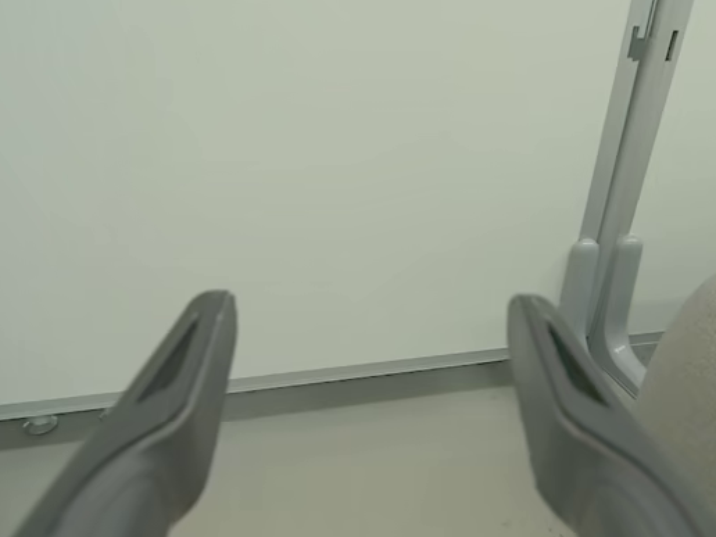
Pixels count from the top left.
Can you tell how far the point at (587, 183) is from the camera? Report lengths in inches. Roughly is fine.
33 in
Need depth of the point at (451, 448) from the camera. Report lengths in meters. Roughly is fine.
0.85 m
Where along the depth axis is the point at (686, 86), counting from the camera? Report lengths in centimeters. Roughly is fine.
82 cm
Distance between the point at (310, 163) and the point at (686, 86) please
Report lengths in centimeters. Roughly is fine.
46 cm
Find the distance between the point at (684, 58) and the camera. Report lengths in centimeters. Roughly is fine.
80 cm
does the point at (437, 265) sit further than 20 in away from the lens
yes
